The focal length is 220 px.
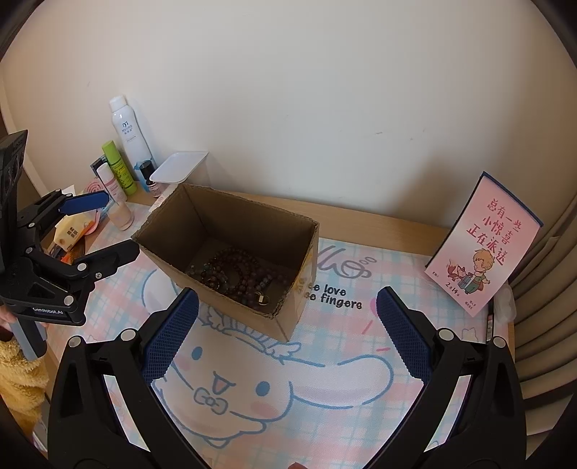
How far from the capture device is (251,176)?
402 mm

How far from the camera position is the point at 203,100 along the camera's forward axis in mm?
303

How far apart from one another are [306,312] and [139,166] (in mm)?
444

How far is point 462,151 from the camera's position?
0.759 feet

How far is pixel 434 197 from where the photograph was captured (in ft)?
1.002

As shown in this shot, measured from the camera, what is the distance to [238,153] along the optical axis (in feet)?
1.207

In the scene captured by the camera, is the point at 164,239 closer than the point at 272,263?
Yes

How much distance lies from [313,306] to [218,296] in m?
0.140

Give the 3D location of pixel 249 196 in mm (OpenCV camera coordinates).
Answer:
(-70, -59, 408)

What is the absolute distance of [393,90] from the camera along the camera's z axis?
21.7 centimetres

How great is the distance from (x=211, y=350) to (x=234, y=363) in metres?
0.033

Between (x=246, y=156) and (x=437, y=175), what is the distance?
318 mm

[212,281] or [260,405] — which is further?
[212,281]

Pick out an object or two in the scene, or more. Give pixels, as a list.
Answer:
- box (289, 318)

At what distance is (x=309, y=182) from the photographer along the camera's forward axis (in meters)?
0.372

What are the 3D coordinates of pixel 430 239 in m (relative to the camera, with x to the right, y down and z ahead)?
(0.234, 0.019, 0.309)

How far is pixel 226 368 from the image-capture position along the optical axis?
0.213 m

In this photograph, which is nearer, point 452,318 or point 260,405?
point 260,405
